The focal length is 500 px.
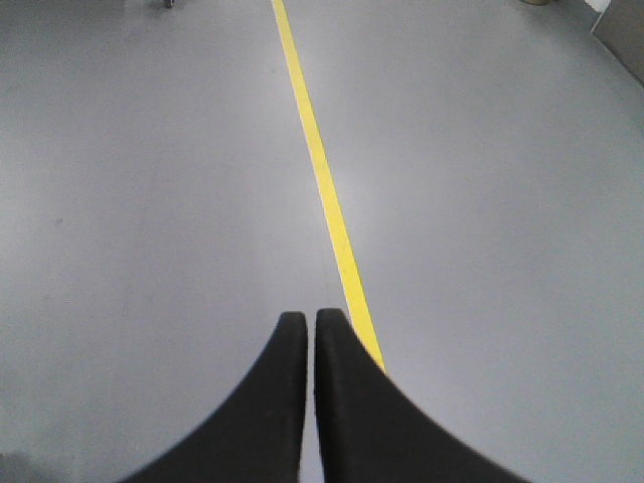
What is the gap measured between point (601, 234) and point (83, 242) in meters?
1.610

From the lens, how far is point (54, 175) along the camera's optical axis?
143.8 cm

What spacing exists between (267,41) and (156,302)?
1.309m

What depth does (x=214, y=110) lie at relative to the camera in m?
1.749

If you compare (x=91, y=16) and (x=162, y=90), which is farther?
(x=91, y=16)

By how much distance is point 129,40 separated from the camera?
6.337 feet

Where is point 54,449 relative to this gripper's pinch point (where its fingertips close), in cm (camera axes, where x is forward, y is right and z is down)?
(87.2, -50.8, 42.7)

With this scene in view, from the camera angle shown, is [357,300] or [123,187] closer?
[357,300]

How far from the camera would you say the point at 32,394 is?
1.049 metres

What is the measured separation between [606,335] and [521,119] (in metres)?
0.980

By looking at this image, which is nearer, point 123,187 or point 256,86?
point 123,187

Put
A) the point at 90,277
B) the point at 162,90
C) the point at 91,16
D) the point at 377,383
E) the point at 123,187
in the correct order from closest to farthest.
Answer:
the point at 377,383 < the point at 90,277 < the point at 123,187 < the point at 162,90 < the point at 91,16

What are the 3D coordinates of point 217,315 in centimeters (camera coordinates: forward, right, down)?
(123.4, -23.0, 23.8)

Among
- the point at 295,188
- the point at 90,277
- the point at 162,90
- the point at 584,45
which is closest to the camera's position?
the point at 90,277

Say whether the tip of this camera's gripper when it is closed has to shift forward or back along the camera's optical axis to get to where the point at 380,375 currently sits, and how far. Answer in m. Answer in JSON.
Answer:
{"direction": "back", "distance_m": 0.033}

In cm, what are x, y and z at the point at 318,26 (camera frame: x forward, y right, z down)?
(225.5, 3.6, -87.3)

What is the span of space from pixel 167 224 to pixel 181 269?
0.157m

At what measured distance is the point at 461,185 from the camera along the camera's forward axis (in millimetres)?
1712

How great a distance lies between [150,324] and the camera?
3.903 feet

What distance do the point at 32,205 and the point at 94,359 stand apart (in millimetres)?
505

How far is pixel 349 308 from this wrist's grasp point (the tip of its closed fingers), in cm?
121.4

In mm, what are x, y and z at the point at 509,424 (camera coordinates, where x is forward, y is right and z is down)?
(1180, 469, 483)

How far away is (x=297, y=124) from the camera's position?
1.776 metres

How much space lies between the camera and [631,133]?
83.67 inches

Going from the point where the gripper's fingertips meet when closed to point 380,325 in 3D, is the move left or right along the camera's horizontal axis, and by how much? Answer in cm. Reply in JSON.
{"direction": "right", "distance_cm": 18.3}

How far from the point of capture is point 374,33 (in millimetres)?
2303

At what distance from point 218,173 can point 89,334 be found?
0.616 metres
